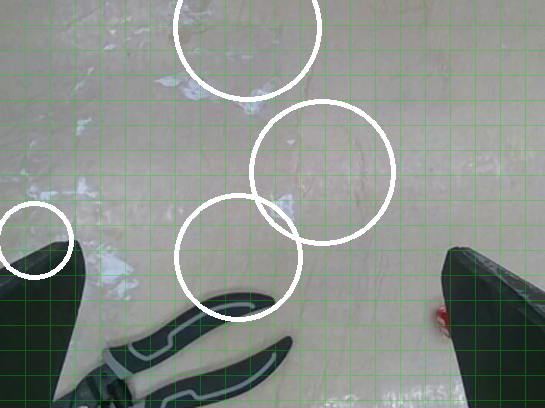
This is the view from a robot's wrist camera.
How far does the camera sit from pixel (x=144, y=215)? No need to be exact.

15 inches

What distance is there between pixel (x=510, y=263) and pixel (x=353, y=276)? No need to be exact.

4 inches

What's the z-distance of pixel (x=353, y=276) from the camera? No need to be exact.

15 inches

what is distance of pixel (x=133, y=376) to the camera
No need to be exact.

15 inches

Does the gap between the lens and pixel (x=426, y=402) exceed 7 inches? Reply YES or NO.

YES

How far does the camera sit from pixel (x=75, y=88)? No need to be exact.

15 inches

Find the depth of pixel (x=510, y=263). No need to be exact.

15 inches

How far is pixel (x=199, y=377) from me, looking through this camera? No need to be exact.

15 inches

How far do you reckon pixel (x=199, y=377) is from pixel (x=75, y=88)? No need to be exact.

8 inches

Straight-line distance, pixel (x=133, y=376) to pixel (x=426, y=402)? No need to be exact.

7 inches

